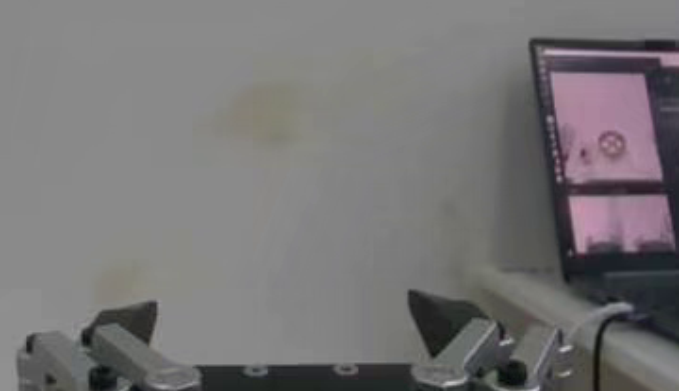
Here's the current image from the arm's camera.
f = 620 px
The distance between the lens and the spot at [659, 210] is 26.5 inches.
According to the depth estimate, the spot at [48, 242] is 23.8 inches from the camera.
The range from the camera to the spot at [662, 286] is 23.7 inches.
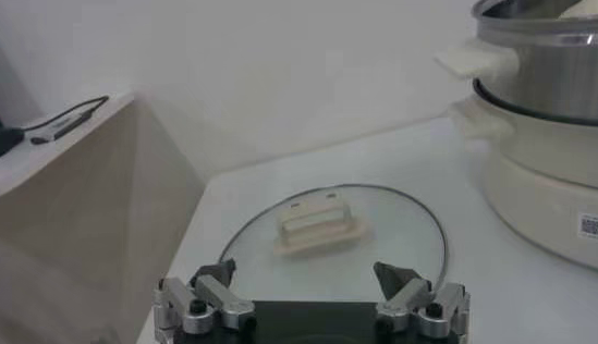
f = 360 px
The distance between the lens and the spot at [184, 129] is 27.0 inches.
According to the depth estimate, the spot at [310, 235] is 16.2 inches from the camera.
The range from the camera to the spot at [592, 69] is 9.5 inches.
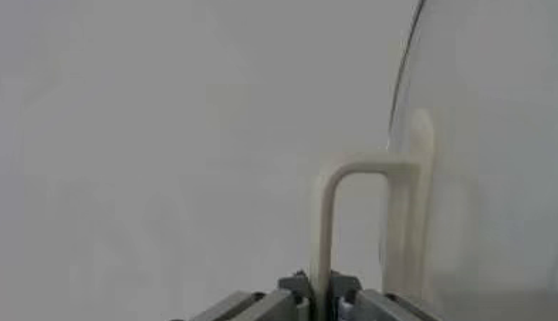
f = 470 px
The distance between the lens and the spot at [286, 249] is 25.3 inches.
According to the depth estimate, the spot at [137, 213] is 24.9 inches from the camera.
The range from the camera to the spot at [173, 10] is 20.3 inches.
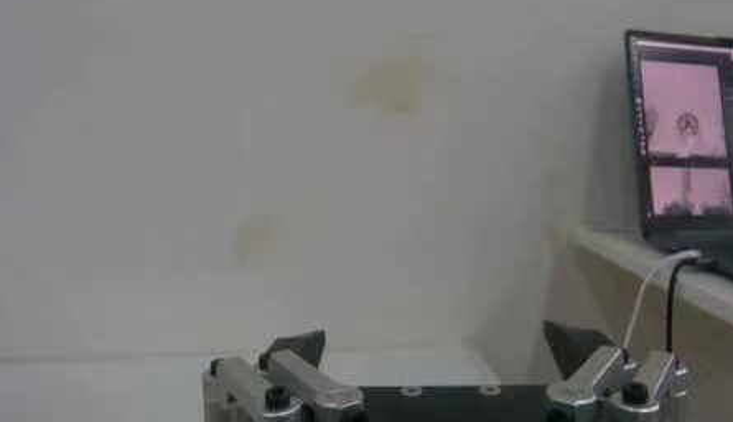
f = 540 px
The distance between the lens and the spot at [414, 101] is 25.3 inches.
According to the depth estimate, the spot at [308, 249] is 25.7 inches from the camera.
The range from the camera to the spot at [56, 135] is 23.7 inches.
